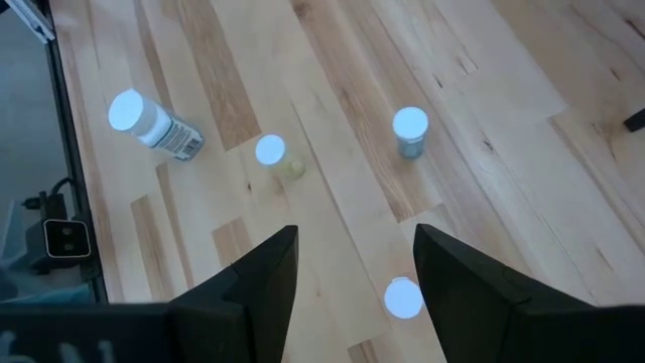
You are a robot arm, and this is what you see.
[request] Lateral offset direction of the orange-tinted bottle near (404,298) relative to the TCP: left or right? Reply in plain English.
[reply] right
[request] Question for the scene: gripper goes 200 mm ahead in its facing direction — is the orange-tinted bottle near (404,298) still beyond it?
[reply] nope
[request] Please tell me how far I should go up or down in the tool frame to center on the orange-tinted bottle near (404,298). Use millimetres. Reply in plain English.
[reply] 99 mm down in the tool frame.
